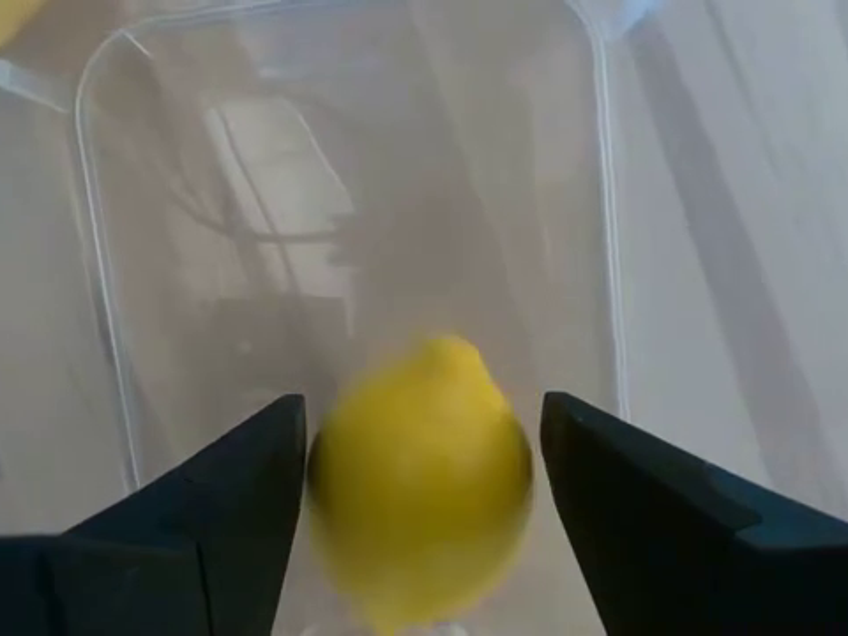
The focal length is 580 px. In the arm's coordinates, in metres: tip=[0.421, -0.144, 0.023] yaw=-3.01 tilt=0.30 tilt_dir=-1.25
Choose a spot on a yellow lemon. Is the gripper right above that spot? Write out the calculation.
Yellow lemon: at (419, 470)
Going straight down, the gripper lands at: (431, 415)
Error right in the picture ~ -0.003 m
Error up in the picture ~ -0.008 m
Picture right, in the arm's axes = (cos(yaw), sin(yaw)) = (cos(-3.01), sin(-3.01)) = (-0.991, -0.131)
Picture up, in the arm's axes = (-sin(yaw), cos(yaw)) = (0.131, -0.991)
Move = error right * picture right + error up * picture up = -0.003 * (-0.991, -0.131) + (-0.008) * (0.131, -0.991) = (0.002, 0.008) m
New position = tip + move = (0.421, -0.144) + (0.002, 0.008) = (0.423, -0.136) m
Length of the move = sqrt(0.002**2 + 0.008**2) = 0.008 m
Lined up (within 0.02 m)? 0.008 < 0.02, so yes
